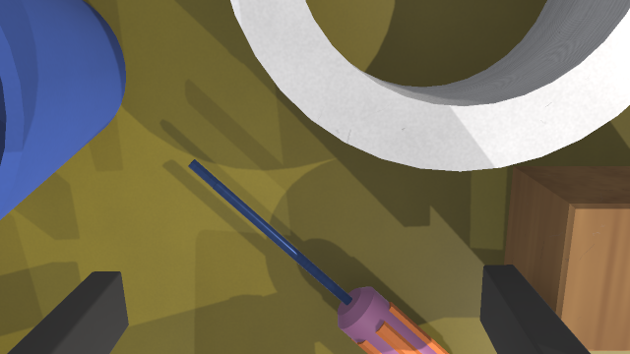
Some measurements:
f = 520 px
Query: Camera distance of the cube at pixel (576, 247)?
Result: 131 millimeters
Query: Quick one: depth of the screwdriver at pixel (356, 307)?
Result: 165 millimeters
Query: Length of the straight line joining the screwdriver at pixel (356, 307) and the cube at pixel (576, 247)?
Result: 67 millimeters
